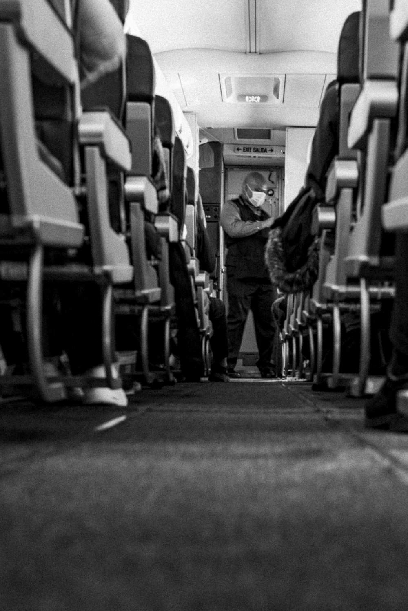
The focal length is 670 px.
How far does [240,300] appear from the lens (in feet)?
25.3

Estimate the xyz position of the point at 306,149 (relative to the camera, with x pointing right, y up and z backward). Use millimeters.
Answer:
(1477, 2258, -9625)

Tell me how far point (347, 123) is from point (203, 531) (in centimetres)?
221

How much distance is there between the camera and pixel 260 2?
6.45 meters

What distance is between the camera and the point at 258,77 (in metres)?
8.10

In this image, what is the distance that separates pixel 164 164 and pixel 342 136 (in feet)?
3.44

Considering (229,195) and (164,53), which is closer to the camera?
(164,53)

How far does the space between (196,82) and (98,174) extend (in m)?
6.75

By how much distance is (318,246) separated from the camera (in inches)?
119

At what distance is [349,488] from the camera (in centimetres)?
92

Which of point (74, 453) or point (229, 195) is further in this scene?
point (229, 195)

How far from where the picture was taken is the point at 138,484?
97 centimetres

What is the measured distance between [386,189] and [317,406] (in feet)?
2.70

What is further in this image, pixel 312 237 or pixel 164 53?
pixel 164 53

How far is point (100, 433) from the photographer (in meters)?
1.54

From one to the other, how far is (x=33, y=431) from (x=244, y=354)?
8.76 metres

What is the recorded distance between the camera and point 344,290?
8.05ft

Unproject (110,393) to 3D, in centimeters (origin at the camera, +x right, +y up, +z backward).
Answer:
(-31, -29, -219)

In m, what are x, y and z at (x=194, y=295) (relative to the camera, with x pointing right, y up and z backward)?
(-0.06, 0.06, -3.69)

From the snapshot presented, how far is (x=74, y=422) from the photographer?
1.78 meters

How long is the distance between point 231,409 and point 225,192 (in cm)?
889

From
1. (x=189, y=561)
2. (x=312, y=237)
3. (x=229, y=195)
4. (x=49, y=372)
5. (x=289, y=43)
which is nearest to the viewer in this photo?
(x=189, y=561)

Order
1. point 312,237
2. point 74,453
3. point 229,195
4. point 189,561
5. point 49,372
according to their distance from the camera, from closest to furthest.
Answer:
1. point 189,561
2. point 74,453
3. point 49,372
4. point 312,237
5. point 229,195
